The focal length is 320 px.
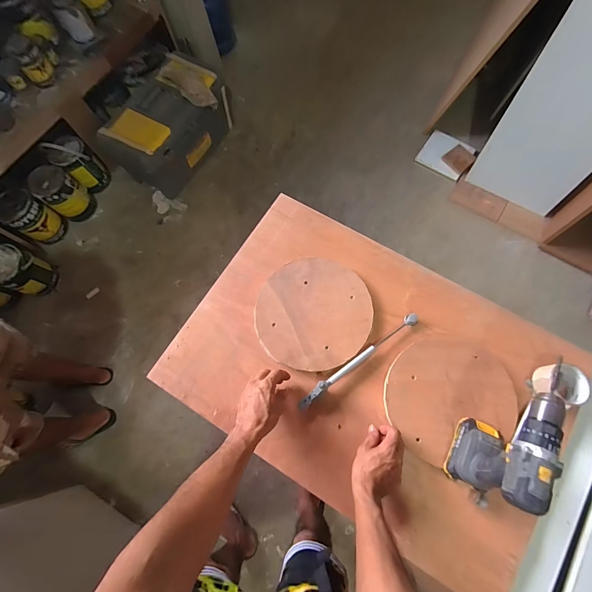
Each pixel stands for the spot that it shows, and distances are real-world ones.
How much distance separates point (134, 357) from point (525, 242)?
1733 mm

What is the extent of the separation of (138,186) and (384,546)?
1.638 m

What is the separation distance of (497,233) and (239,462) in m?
1.440

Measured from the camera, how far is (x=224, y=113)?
5.084 ft

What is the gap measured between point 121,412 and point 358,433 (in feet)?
3.494

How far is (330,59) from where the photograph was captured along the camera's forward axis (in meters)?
1.763

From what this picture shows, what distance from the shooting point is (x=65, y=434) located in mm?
1188

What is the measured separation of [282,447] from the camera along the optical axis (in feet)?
2.085

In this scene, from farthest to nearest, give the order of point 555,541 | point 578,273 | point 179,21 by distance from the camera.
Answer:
point 179,21
point 578,273
point 555,541

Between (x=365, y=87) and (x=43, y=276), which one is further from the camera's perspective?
(x=365, y=87)

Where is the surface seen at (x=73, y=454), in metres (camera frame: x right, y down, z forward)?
(-0.814, 0.587, 1.195)

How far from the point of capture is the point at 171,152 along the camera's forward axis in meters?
1.410

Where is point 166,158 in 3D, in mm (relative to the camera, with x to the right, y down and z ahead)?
(-536, -568, 1403)

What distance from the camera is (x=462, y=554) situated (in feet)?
1.791

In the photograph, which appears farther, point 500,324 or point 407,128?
point 407,128

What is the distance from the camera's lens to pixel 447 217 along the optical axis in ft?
4.619

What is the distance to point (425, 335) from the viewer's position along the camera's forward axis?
27.11 inches

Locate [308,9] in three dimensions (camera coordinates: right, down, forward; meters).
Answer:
(0.078, -1.634, 1.933)

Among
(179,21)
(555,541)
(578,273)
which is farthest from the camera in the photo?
(179,21)

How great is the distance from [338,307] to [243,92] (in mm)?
1526

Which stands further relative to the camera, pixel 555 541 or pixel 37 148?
pixel 37 148

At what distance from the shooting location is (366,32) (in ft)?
6.524

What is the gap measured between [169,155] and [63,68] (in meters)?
0.490
